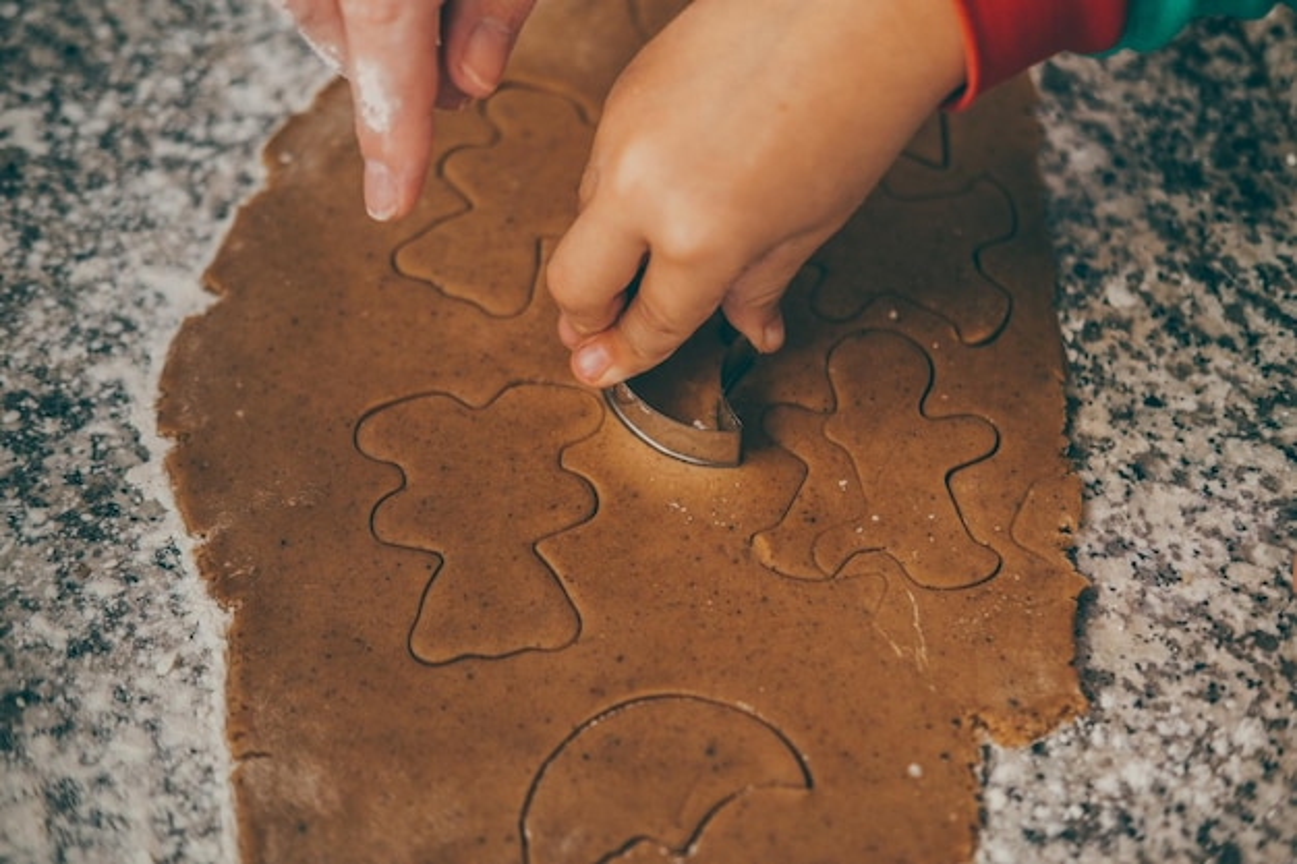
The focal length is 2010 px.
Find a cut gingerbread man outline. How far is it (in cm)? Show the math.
Pixel: (502, 525)
Edge pixels: (475, 409), (494, 657)
Apparent span = sqrt((494 - 475)^2 + (657 - 409)^2) = 249 px
Real span: about 5.6 cm
Distance = focal length * real span / apparent span = 2010 * 5.6 / 249 = 45.2 cm
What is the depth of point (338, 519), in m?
0.453
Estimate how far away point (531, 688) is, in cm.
43.0
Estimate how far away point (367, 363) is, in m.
0.475
